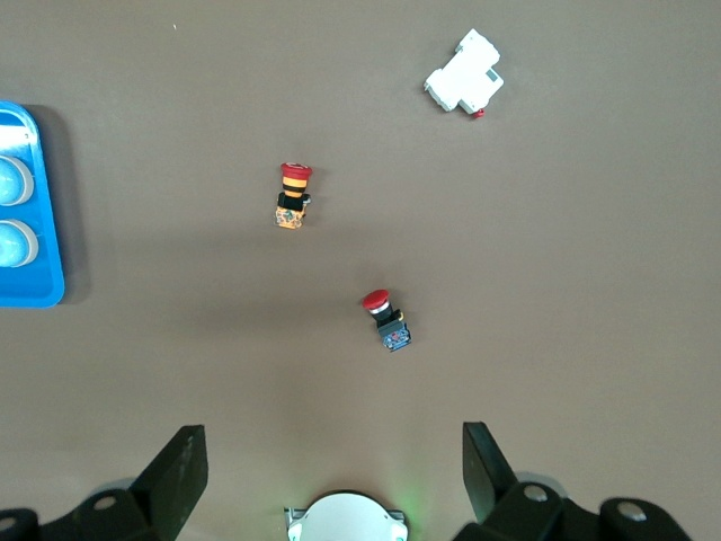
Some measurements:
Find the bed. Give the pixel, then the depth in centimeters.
no bed visible

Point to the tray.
(33, 295)

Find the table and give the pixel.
(327, 445)

